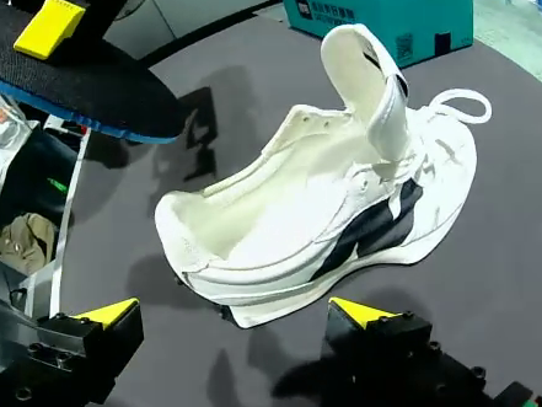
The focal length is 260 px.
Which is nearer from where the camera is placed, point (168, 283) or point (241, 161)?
point (168, 283)

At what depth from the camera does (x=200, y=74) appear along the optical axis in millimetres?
538

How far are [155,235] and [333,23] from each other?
48.4cm

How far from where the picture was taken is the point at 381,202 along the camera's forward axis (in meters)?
0.15

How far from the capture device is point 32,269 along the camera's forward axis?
103.8 cm

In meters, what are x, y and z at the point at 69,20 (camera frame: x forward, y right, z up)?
(0.077, -0.096, 0.096)

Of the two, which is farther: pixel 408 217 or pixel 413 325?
pixel 408 217

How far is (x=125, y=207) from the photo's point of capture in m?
0.34

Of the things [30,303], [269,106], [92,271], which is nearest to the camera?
[92,271]

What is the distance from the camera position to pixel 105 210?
0.35 meters

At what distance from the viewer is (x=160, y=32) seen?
187.5 centimetres

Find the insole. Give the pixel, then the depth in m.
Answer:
(32, 63), 0.066 m

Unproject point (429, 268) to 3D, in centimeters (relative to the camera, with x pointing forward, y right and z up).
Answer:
(19.0, 13.9, -5.4)

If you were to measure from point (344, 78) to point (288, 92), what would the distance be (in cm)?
27.2

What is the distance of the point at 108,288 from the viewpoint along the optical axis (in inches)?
10.38

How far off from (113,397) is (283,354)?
0.626 ft

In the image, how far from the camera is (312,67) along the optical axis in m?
0.42

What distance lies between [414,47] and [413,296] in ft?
1.26

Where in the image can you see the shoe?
(327, 210)
